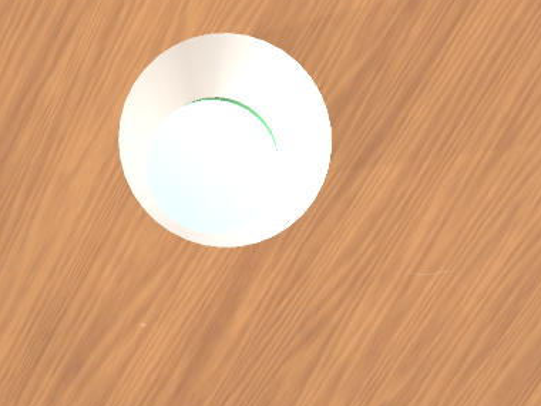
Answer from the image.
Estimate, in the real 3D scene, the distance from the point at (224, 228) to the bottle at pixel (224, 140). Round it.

2 centimeters.

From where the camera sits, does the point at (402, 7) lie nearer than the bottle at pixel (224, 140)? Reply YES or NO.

NO.

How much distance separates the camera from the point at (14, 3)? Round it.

33 centimeters.

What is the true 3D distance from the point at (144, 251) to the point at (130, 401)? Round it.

7 centimeters.

